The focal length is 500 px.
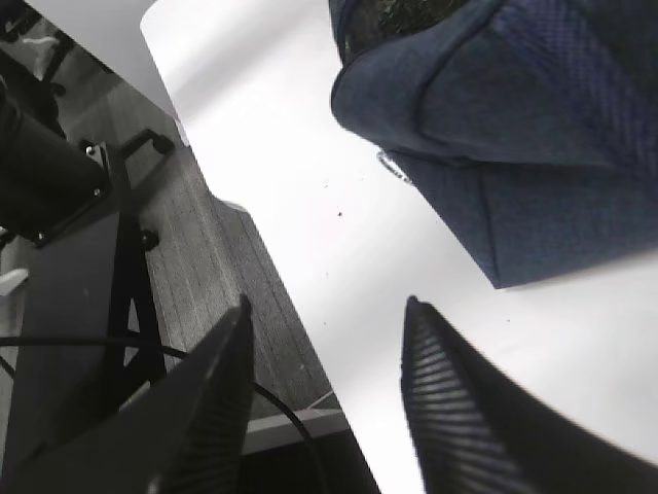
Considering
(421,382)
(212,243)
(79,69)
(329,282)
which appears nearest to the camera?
(421,382)

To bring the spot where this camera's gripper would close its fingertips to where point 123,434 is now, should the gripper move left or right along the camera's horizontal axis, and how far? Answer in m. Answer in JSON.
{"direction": "left", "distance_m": 0.027}

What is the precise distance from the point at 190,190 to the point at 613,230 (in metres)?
1.79

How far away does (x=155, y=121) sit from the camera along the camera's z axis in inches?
88.47

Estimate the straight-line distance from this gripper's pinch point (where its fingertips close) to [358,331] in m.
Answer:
0.20

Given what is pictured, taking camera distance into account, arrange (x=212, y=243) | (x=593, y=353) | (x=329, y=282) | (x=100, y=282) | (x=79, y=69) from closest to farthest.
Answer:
(x=593, y=353), (x=329, y=282), (x=100, y=282), (x=212, y=243), (x=79, y=69)

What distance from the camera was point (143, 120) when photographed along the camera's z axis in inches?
90.72

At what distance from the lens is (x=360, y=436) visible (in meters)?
0.29

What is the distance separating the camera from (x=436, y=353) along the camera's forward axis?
92 millimetres

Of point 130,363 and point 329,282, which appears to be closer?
point 329,282

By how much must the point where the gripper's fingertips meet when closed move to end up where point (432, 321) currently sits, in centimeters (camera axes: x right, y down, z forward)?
(2.2, -0.6, -1.7)

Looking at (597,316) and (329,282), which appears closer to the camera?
(597,316)

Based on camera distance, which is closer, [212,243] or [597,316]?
[597,316]

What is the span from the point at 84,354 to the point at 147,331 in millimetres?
56

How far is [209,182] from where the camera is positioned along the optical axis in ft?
1.55

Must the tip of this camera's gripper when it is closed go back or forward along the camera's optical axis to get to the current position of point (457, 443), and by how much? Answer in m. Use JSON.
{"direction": "back", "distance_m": 0.044}

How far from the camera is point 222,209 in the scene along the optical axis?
5.677 feet

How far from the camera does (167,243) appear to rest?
5.964 ft

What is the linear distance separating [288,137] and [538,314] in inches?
10.20

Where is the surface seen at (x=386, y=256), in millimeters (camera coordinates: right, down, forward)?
(36, 19, 335)

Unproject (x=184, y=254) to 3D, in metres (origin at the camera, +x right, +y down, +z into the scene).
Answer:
(-0.505, 0.091, 1.736)

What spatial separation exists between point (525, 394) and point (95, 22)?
2.744 ft

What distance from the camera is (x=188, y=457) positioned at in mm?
69

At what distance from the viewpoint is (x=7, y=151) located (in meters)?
0.43

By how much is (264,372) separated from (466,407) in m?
1.32

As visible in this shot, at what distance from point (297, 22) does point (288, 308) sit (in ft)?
3.20

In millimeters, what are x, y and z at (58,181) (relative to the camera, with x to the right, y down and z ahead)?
(-253, -43, 471)
